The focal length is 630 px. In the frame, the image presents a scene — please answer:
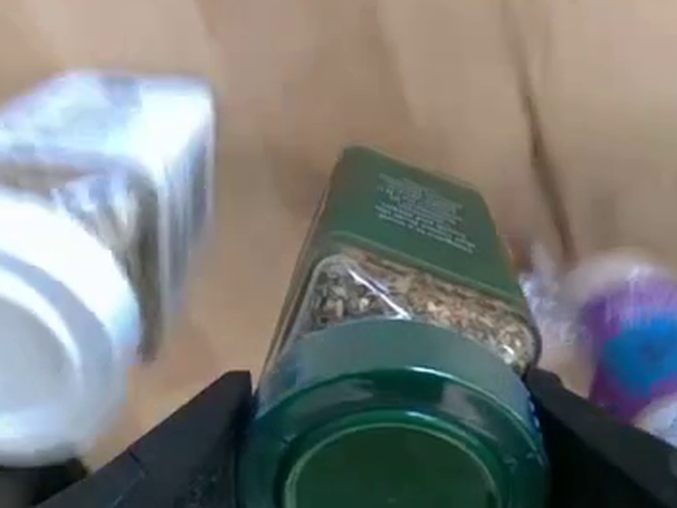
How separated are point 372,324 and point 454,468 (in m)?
0.022

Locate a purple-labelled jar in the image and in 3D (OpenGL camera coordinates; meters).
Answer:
(658, 358), at (0.083, -0.027, -0.162)

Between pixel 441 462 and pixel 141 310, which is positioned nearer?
pixel 441 462

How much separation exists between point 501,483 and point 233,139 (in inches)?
5.45

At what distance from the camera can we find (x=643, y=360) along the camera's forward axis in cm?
16.5

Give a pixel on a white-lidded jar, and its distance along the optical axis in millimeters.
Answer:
(4, 328), 96 millimeters

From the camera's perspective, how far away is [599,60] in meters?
0.182

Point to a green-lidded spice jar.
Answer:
(393, 422)

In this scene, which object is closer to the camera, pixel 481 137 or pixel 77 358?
pixel 77 358

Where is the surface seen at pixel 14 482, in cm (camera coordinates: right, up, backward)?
(-13.1, -9.2, -24.3)

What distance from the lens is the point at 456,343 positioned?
0.285ft

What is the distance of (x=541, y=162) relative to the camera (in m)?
0.195

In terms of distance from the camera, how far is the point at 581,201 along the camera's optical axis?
0.660ft

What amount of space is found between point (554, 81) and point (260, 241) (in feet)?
0.333

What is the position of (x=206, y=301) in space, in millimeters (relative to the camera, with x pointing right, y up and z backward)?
(-46, -17, -218)

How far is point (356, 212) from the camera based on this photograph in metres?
0.122

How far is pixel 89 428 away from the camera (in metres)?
0.105

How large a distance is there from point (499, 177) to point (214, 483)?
149 millimetres

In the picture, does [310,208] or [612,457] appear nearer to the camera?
[612,457]

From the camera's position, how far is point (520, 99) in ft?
0.612
